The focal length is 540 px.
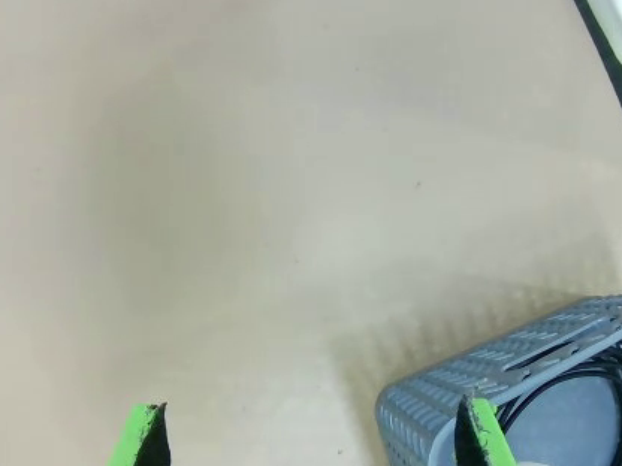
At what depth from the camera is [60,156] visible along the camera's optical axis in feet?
1.06

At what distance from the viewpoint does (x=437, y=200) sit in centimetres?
36.2

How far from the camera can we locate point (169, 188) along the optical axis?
334mm

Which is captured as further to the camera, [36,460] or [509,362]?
[36,460]

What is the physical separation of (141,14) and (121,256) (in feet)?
0.55

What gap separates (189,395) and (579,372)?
10.99 inches

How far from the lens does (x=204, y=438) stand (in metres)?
0.32

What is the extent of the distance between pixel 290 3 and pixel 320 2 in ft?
0.07

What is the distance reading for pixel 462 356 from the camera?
1.142ft

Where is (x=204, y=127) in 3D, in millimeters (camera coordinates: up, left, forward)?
(68, 69, 340)

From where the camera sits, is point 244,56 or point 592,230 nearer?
point 244,56

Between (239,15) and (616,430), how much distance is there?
1.408 feet

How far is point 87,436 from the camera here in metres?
0.31

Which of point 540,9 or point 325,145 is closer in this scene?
point 325,145

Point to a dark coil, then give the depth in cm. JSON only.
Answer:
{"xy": [592, 395], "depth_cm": 36.7}

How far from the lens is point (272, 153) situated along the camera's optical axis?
346 mm

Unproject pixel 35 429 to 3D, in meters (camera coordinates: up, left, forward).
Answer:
(-0.126, 0.182, 0.305)

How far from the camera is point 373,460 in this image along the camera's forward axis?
0.34 meters
